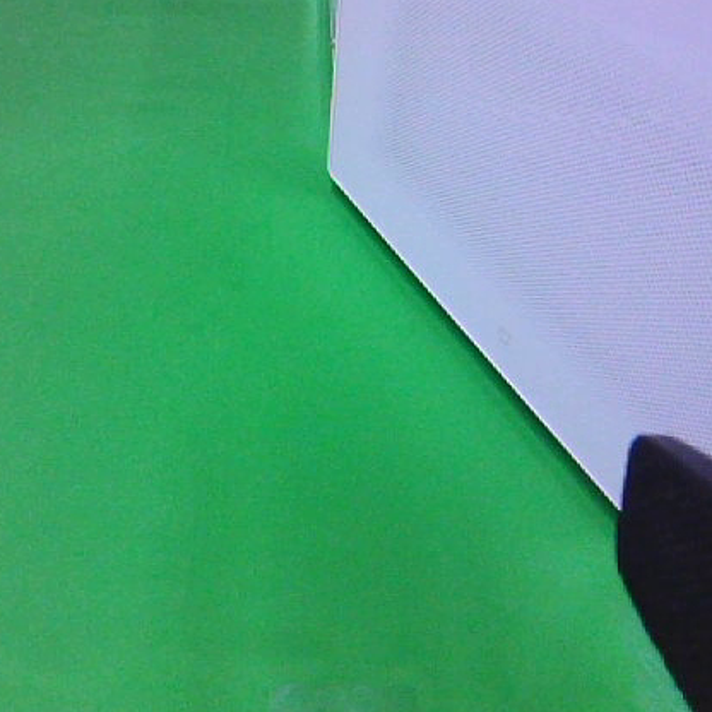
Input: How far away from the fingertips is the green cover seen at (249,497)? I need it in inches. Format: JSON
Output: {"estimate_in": 10.9}
